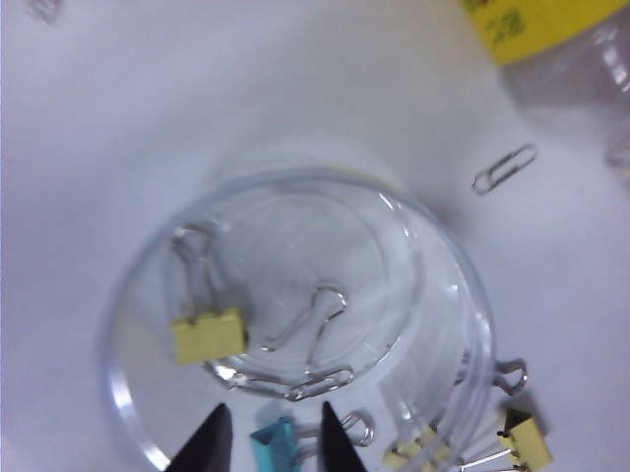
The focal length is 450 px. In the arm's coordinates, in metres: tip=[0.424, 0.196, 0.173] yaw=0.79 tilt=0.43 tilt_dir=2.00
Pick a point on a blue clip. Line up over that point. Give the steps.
Blue clip: pixel (274, 444)
Spot straight below the gripper: (268, 298)
Error right in the image ~ 0.002 m
Error up in the image ~ -0.059 m
Image right, in the arm's axes = (cos(yaw), sin(yaw)) = (cos(0.79), sin(0.79)) = (0.704, 0.710)
Image up, in the arm's axes = (-sin(yaw), cos(yaw)) = (-0.710, 0.704)
Move = error right * image right + error up * image up = 0.002 * (0.704, 0.710) + (-0.059) * (-0.710, 0.704) = (0.043, -0.040) m
Target = tip + move = (0.424, 0.196) + (0.043, -0.040) = (0.467, 0.156) m
Distance to move = sqrt(0.043**2 + (-0.040)**2) = 0.059 m
Lined up before the move (within 0.02 m)? 0.059 >= 0.02, so no
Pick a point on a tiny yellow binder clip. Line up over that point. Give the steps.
Tiny yellow binder clip: pixel (207, 334)
Spot straight below the gripper: (268, 298)
Error right in the image ~ -0.023 m
Error up in the image ~ -0.010 m
Image right, in the arm's axes = (cos(yaw), sin(yaw)) = (cos(0.79), sin(0.79)) = (0.704, 0.710)
Image up, in the arm's axes = (-sin(yaw), cos(yaw)) = (-0.710, 0.704)
Move = error right * image right + error up * image up = -0.023 * (0.704, 0.710) + (-0.010) * (-0.710, 0.704) = (-0.009, -0.023) m
Target = tip + move = (0.424, 0.196) + (-0.009, -0.023) = (0.415, 0.173) m
Distance to move = sqrt((-0.009)**2 + (-0.023)**2) = 0.025 m
Lined up before the move (within 0.02 m)? 0.025 >= 0.02, so no
